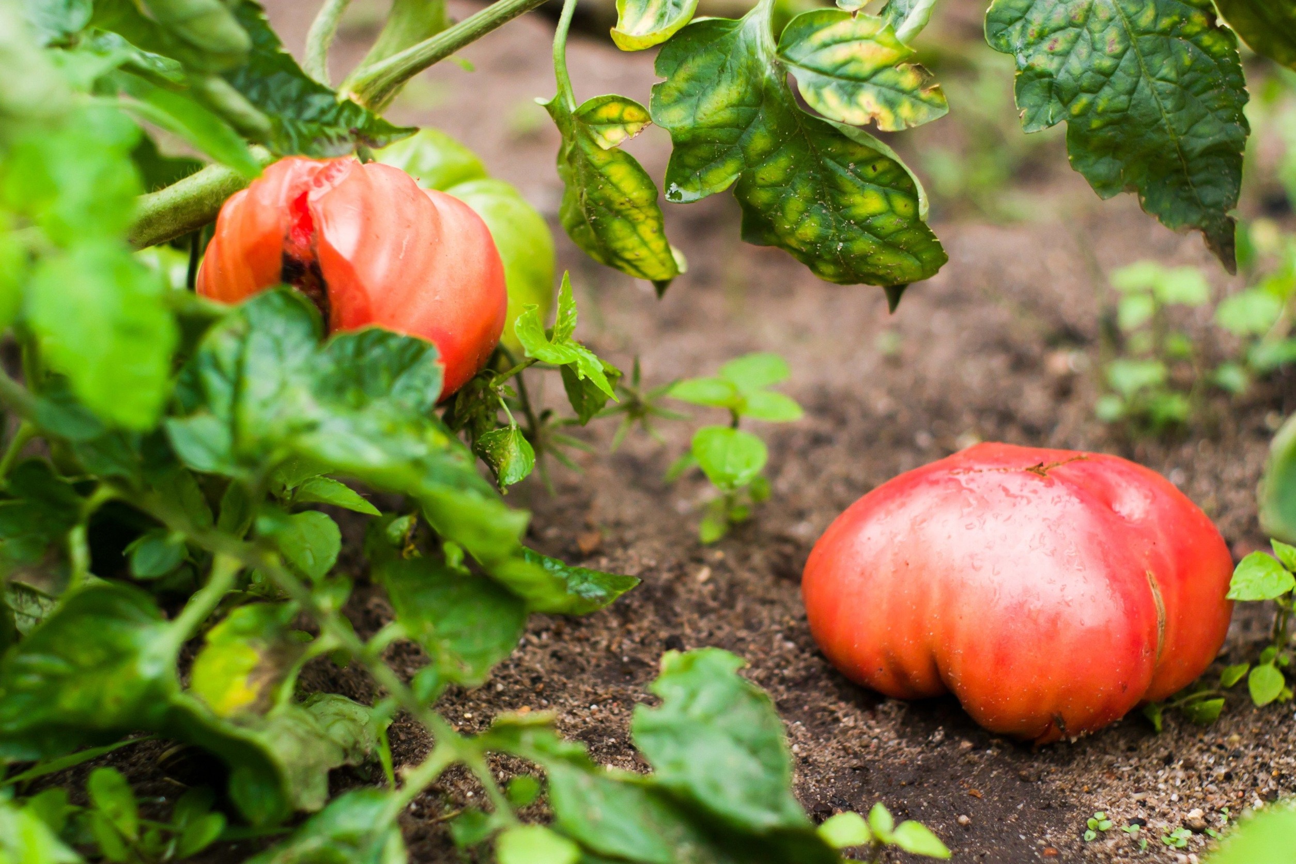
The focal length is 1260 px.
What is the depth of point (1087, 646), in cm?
33.3
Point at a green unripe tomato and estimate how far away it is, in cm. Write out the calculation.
Location: (494, 210)
Edge pixels: (419, 132), (551, 306)
Size in the image = √((551 − 419)² + (306 − 132)²) = 218 px
Physical size ≈ 7.1 cm
Distance from the camera = focal length × physical size / size in the image = 1260 × 7.1 / 218 = 41.0 cm
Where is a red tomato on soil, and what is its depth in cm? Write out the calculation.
Location: (1023, 588)
Edge pixels: (801, 584), (1225, 592)
Size in the image = √((1225 − 801)² + (592 − 584)²) = 424 px
Physical size ≈ 11.7 cm
Distance from the camera = focal length × physical size / size in the image = 1260 × 11.7 / 424 = 34.8 cm
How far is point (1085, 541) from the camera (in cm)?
34.3
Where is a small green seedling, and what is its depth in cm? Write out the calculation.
Location: (733, 442)
Edge pixels: (713, 542), (751, 354)
Size in the image = √((751 − 713)² + (542 − 354)²) = 192 px
Physical size ≈ 6.5 cm
Distance from the camera = focal length × physical size / size in the image = 1260 × 6.5 / 192 = 42.7 cm
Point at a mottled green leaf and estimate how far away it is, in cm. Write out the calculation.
Location: (787, 161)
Edge pixels: (662, 49), (927, 277)
Size in the image = √((927 − 662)² + (277 − 49)²) = 350 px
Physical size ≈ 9.6 cm
Distance from the camera = focal length × physical size / size in the image = 1260 × 9.6 / 350 = 34.6 cm
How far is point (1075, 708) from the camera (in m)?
0.337
